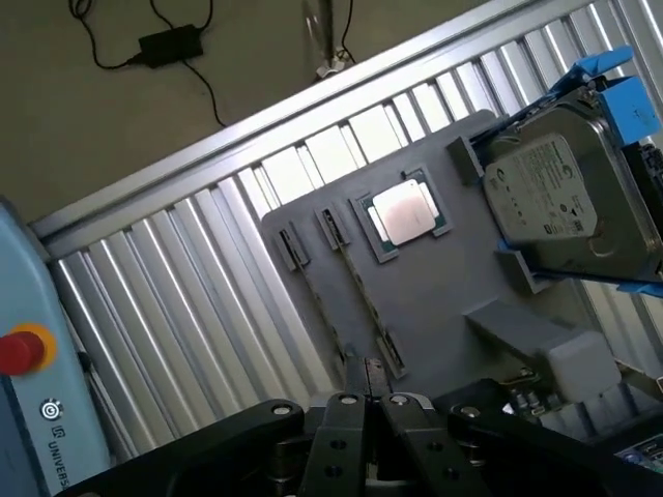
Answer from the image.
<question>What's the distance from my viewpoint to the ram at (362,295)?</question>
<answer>33.0 cm</answer>
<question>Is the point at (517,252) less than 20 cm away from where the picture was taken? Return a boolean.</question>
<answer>False</answer>
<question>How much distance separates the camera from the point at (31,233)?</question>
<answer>31.1 cm</answer>
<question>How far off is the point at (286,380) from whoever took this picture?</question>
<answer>34.1 cm</answer>
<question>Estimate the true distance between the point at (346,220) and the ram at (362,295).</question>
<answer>6.2 cm</answer>
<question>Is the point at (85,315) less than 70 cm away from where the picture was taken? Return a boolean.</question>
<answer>True</answer>
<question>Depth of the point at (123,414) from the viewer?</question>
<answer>34.3 cm</answer>
